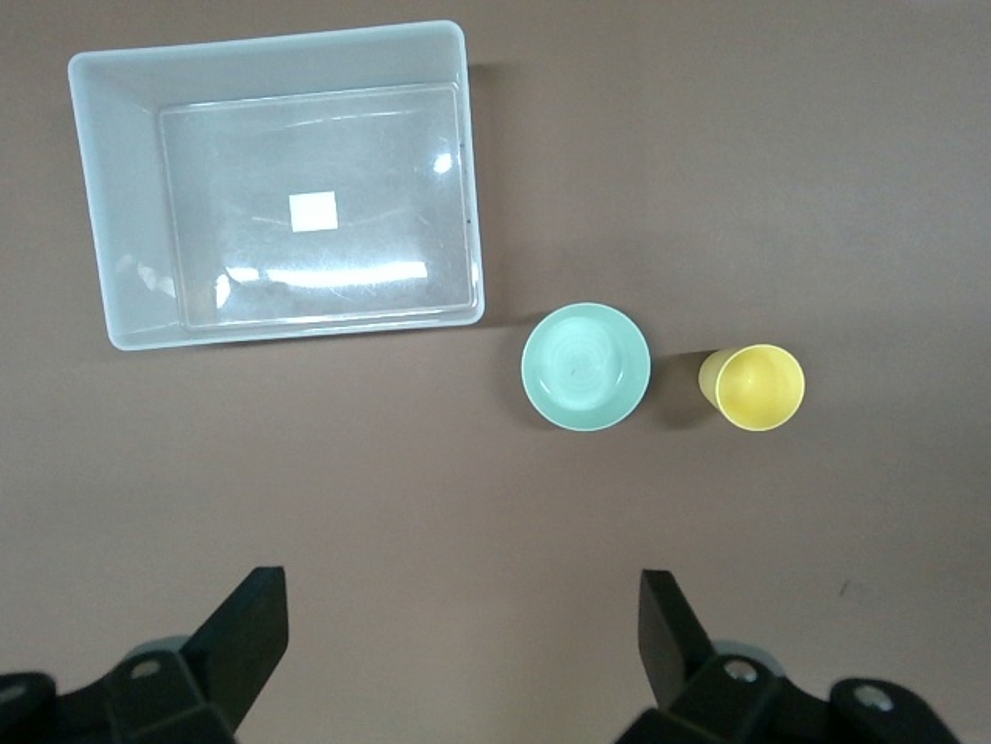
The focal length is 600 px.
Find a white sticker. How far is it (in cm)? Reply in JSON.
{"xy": [312, 210], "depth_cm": 58.7}
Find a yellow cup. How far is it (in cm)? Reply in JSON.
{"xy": [754, 383], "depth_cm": 57.8}
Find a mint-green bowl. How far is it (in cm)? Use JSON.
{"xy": [586, 355], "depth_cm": 60.0}
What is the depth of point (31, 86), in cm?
57.5
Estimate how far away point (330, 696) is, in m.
0.65
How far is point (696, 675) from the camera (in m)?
0.11
